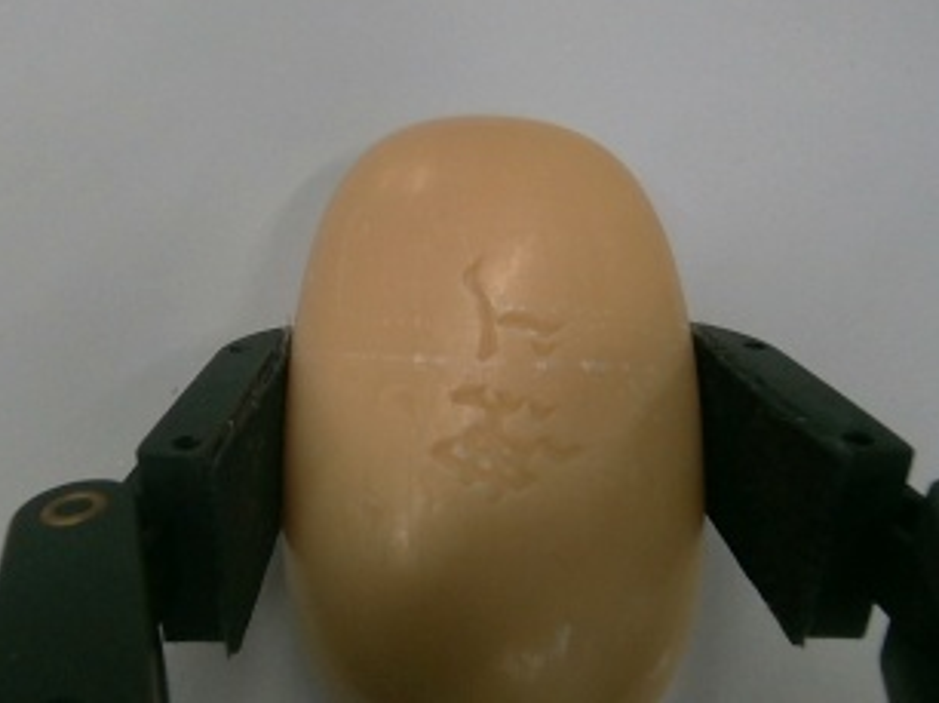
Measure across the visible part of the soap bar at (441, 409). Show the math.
Real size ≈ 5.0 cm
Edge pixels: (289, 409), (695, 409)
Size in pixels = 695 − 289 = 406 px
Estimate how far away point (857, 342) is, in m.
0.11
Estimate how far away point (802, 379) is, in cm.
7.8
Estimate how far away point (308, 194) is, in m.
0.12
